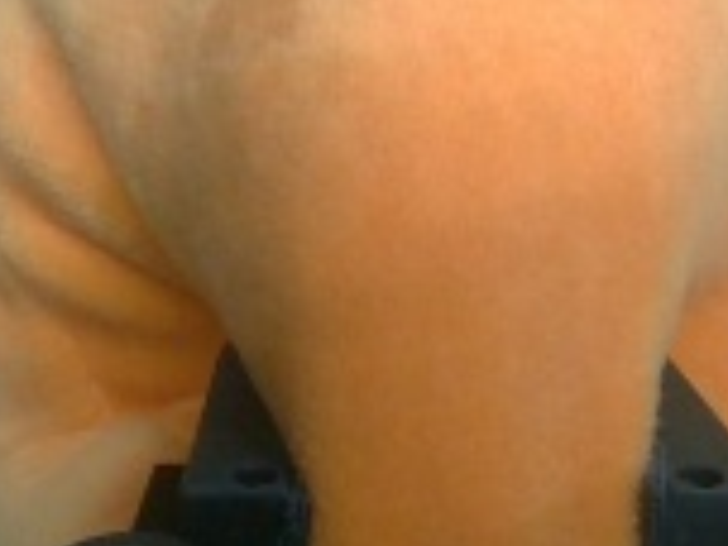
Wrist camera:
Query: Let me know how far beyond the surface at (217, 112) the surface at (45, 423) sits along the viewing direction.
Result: 3.2 cm
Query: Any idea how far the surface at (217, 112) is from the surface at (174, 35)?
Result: 1.0 cm
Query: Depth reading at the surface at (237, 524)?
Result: 7.7 cm
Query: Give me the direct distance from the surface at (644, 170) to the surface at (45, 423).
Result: 7.3 cm
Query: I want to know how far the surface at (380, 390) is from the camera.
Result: 7.9 cm
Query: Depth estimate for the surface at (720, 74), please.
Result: 8.8 cm
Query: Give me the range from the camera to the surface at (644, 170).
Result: 8.1 cm
